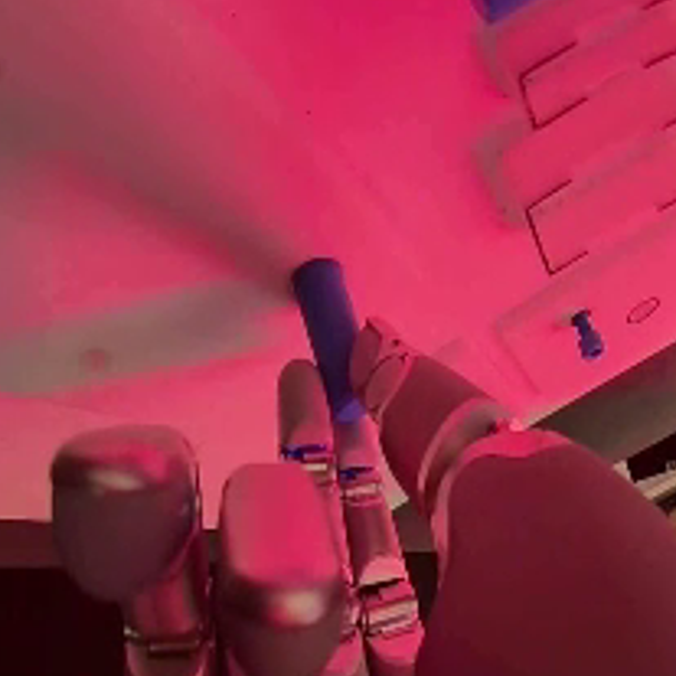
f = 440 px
The image puts point x=259, y=63 at a depth of 10 centimetres.
The camera depth at point x=240, y=138 is 12 centimetres.
The straight-line distance between point x=498, y=145 and point x=289, y=266 is 7 centimetres.
In this image, the depth of point x=145, y=331 is roughly 15 centimetres.
Between point x=393, y=217 and point x=132, y=177, the nearer to the camera turns out to be point x=132, y=177.
